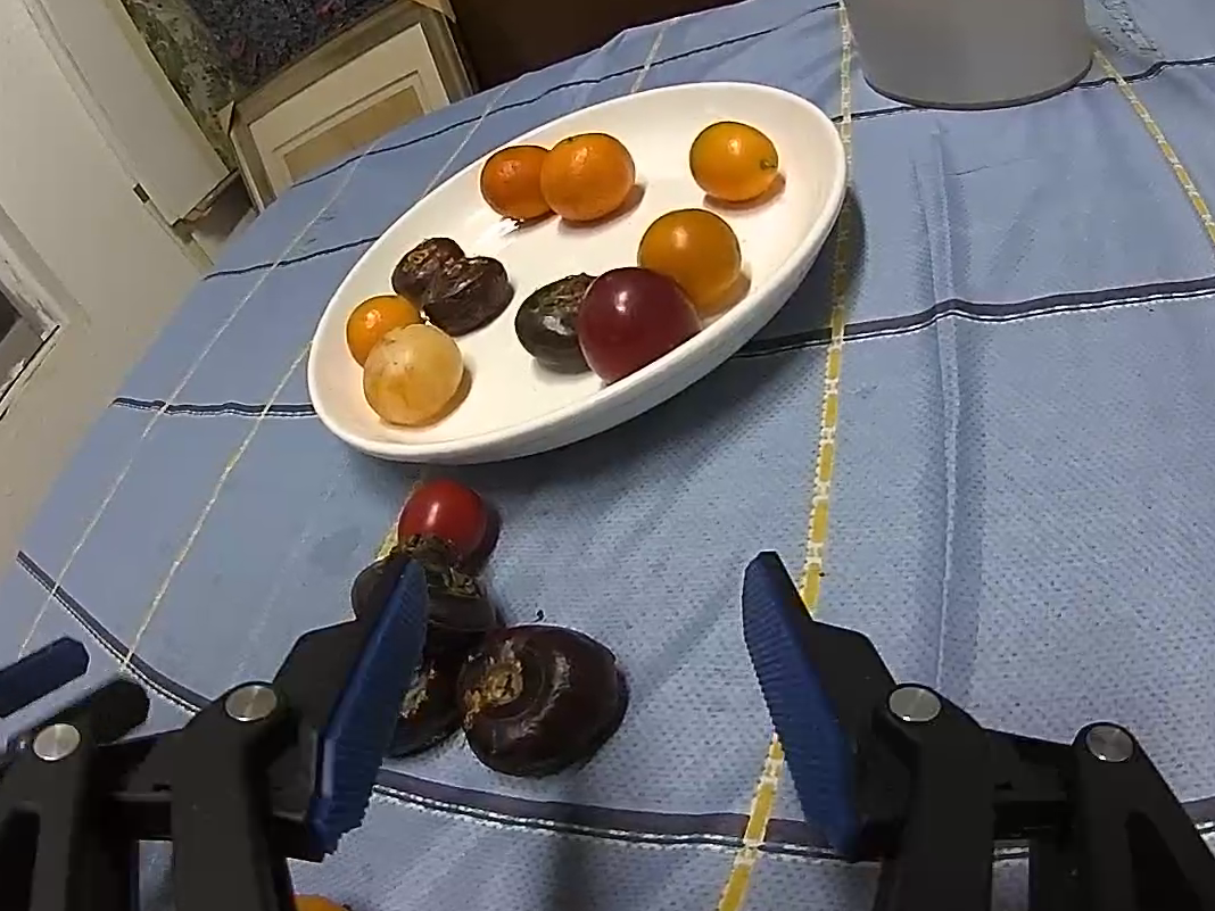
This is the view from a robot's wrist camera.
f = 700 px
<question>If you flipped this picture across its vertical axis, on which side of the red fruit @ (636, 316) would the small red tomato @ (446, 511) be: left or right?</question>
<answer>right</answer>
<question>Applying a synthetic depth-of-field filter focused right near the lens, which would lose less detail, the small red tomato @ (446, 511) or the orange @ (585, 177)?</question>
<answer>the small red tomato</answer>
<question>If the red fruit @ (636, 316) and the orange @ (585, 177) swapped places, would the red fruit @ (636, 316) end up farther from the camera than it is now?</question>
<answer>yes</answer>
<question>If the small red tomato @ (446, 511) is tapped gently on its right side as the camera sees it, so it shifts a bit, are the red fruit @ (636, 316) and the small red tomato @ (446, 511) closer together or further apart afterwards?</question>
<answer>further apart</answer>
